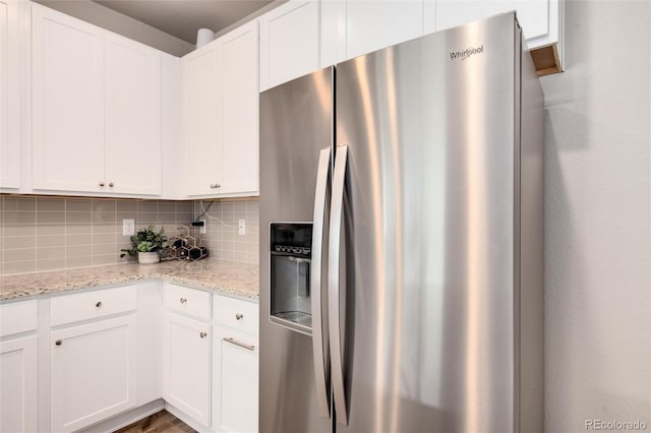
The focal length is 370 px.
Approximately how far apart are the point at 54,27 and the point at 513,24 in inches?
93.5

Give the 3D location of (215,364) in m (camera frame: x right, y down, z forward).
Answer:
(-0.57, 0.77, 1.90)

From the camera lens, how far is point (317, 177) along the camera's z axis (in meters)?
1.14

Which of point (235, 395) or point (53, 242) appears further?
point (53, 242)

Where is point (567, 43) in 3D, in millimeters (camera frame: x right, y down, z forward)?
(901, -647, 1370)

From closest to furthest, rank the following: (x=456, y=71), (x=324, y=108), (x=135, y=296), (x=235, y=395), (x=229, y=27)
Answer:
(x=456, y=71)
(x=324, y=108)
(x=235, y=395)
(x=135, y=296)
(x=229, y=27)

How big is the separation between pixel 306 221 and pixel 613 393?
1233mm

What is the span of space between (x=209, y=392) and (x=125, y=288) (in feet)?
2.49

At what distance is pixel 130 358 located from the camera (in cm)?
212

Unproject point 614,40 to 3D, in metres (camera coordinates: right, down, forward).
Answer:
(1.02, -0.62, 1.29)

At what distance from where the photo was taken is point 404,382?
0.96 m

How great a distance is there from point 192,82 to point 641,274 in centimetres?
261

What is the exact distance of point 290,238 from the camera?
1.28 m

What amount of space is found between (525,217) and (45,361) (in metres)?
2.21

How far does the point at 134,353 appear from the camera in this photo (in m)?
2.13

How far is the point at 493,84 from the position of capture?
2.74 feet

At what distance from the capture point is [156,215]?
9.34 feet

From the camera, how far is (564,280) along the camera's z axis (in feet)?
4.52

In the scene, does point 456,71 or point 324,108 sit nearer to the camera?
point 456,71

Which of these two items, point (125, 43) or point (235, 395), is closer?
point (235, 395)

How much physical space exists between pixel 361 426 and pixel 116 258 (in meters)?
2.27

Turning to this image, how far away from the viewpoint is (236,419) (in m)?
1.79

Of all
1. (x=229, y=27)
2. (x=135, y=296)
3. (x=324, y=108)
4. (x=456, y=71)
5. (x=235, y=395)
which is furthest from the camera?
(x=229, y=27)
